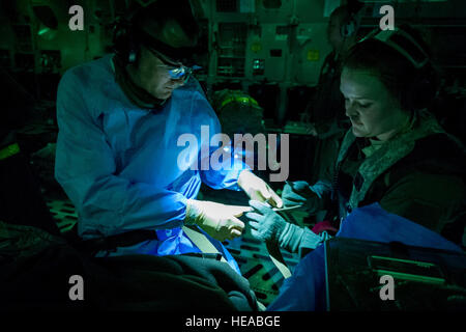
[request] between the aviation headset at (419, 62) and the green surgical glove at (280, 229) which is further from camera
[reply] The green surgical glove is further.
[request] Estimate the true distance between the blue surgical gown at (134, 159) and the safety glasses at (173, 68). Use cm.
[reply] About 25.6 cm apart.
